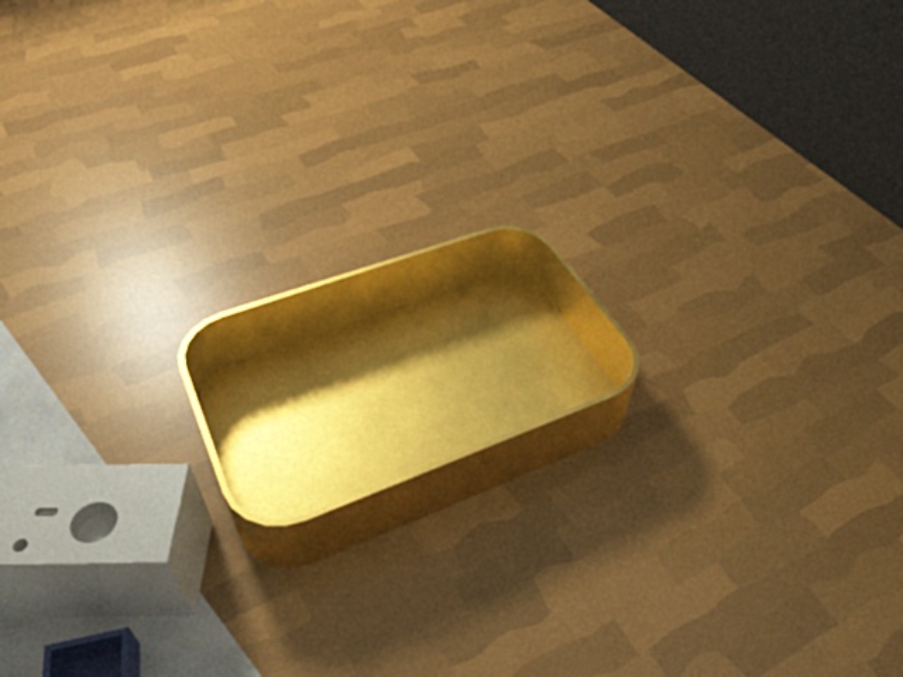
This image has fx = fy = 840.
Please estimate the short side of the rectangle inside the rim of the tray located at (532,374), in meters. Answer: 0.159 m
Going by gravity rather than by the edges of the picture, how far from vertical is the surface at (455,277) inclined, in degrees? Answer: 0°
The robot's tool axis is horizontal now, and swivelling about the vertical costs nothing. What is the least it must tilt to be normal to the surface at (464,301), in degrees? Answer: 90°
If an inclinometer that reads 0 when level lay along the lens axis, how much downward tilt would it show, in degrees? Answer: 49°
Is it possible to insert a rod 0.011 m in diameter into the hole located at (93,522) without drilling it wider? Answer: yep
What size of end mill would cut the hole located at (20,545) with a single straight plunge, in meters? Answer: 0.007 m
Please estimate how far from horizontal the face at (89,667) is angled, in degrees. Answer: 0°
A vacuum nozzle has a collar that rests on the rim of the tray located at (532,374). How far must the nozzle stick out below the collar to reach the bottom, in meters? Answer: 0.045 m
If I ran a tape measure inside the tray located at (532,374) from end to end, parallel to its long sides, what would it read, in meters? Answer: 0.256 m
